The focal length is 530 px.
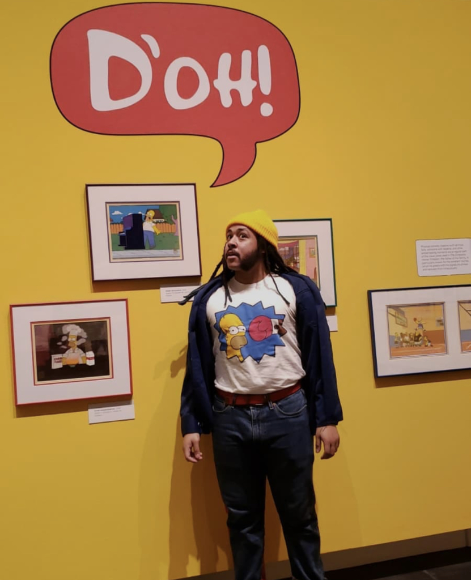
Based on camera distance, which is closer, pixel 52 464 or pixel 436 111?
pixel 52 464

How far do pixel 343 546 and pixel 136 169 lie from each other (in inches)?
72.9

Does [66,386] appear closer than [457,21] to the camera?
Yes

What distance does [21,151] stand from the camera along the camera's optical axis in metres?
2.10

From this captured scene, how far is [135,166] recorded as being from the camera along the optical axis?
2.19 meters

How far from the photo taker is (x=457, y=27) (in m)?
2.51

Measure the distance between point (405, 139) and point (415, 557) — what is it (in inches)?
76.5

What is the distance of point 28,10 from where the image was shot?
6.93ft

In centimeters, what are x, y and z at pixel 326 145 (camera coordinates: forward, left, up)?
(236, -40, 64)

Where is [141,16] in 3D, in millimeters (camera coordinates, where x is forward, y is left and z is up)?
(2199, 386, 1132)

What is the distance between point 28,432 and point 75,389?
0.24 m

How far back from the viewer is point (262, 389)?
1876 millimetres

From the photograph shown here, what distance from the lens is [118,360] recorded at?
214 cm

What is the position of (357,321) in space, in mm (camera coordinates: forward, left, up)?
(2367, -544, -140)

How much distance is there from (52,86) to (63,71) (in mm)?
75

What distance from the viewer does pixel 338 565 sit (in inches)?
95.3

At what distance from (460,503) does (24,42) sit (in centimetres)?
273

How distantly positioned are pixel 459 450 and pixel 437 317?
623 mm

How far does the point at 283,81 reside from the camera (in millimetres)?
2326

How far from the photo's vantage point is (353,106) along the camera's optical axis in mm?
2389
